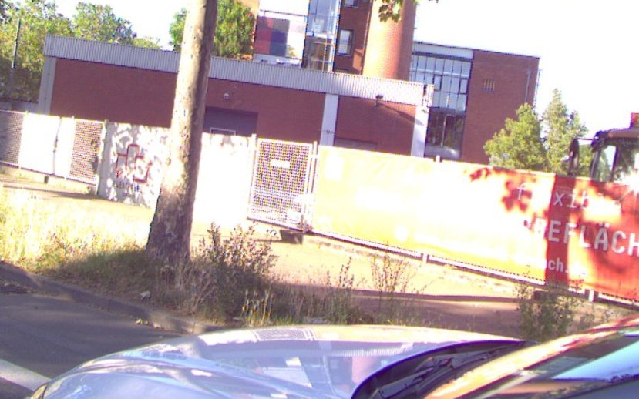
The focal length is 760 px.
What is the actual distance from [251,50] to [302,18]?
4.84m

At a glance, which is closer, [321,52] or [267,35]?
[267,35]

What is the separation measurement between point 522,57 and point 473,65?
393 cm

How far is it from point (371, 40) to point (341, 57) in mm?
7872

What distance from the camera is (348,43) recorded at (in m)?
62.7

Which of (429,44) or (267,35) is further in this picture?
(429,44)

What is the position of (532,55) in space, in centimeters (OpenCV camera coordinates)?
(1717, -1136, 6398)

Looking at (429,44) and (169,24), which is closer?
(169,24)

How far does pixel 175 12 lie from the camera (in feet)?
175

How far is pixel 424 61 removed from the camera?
67.5m

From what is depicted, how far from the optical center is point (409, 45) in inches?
2194

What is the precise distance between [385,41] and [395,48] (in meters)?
0.80

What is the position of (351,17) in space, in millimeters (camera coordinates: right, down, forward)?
(2498, -14545, 62967)

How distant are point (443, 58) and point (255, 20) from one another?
1573 cm

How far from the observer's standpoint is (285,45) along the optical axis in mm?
53910

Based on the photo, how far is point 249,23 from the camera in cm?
5252

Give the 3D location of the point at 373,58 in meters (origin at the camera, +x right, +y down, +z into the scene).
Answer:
(3.80, -9.85, 55.23)

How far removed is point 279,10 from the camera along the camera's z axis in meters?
53.8

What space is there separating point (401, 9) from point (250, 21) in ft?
145

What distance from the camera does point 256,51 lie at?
176 feet

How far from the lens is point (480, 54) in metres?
63.8
